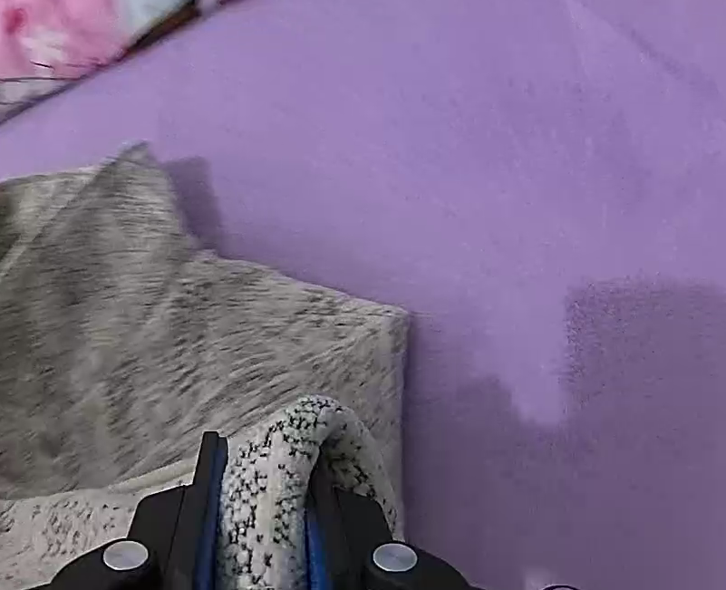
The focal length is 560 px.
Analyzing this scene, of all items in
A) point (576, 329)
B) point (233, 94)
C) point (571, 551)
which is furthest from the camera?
point (233, 94)

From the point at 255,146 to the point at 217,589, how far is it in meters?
0.329

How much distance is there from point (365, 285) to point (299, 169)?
0.313 ft

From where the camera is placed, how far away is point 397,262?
0.298 metres

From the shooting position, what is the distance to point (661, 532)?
20.2 centimetres

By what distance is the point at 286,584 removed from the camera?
8.0 centimetres

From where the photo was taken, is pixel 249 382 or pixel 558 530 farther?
pixel 249 382

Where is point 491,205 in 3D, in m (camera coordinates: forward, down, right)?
(0.291, -0.047, 0.069)

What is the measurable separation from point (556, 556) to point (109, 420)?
0.800 feet

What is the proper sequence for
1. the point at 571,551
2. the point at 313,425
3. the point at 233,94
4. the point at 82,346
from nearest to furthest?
the point at 313,425, the point at 571,551, the point at 82,346, the point at 233,94

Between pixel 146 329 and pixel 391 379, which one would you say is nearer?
pixel 391 379

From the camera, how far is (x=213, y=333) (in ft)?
0.988

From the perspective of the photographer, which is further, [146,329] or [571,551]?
[146,329]

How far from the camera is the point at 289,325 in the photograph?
0.967ft

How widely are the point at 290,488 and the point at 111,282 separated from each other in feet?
0.823

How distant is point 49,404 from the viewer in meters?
0.286

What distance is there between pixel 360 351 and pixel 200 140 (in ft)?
0.704

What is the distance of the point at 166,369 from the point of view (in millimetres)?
296

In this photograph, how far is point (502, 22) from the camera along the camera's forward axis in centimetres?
32.8

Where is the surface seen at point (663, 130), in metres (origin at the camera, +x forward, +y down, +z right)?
(0.271, -0.090, 0.170)

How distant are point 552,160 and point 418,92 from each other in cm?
9.7

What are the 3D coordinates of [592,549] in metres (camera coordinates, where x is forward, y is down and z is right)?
(0.209, 0.105, 0.103)

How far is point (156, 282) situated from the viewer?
0.308m
